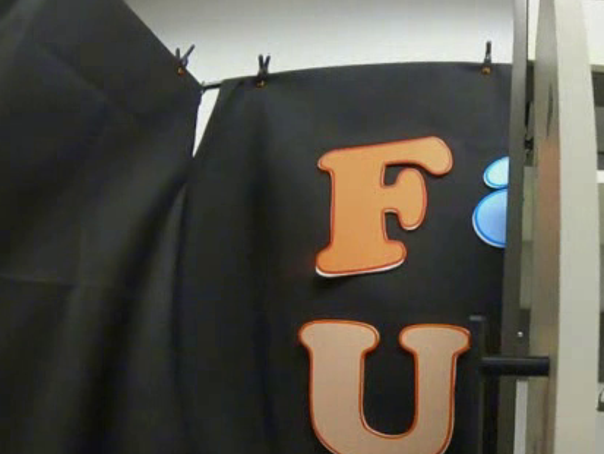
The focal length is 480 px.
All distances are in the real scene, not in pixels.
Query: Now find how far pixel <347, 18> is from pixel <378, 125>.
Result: roughly 725mm
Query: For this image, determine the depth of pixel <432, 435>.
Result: roughly 765mm
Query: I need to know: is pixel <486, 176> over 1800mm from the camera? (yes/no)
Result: no
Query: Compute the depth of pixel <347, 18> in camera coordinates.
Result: roughly 1486mm
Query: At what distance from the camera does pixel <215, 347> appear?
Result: roughly 936mm
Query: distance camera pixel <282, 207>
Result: roughly 1041mm
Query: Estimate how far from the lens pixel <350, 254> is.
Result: roughly 946mm
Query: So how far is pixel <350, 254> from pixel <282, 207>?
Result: roughly 204mm
